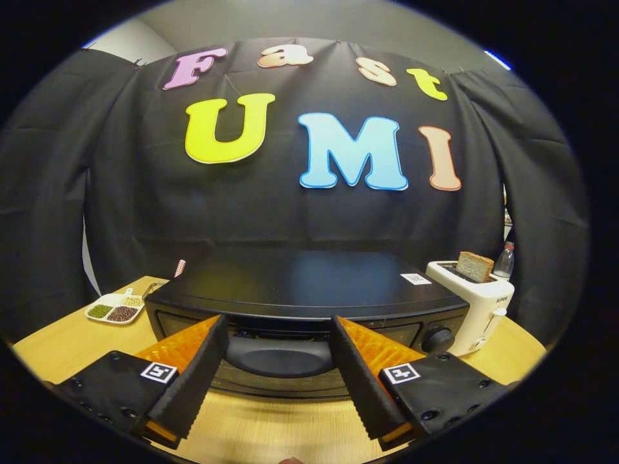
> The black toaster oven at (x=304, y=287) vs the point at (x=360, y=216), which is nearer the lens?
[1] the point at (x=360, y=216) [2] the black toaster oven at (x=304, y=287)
[2]
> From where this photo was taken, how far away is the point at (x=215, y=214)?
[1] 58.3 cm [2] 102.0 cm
[1]
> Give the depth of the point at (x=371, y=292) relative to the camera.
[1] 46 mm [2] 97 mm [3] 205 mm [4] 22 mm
[3]
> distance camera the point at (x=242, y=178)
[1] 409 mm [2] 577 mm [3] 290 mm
[2]
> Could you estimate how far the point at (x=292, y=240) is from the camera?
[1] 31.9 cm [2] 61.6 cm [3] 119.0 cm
[2]
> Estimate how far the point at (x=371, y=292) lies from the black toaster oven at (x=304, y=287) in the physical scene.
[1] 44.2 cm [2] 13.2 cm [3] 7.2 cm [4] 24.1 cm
[3]
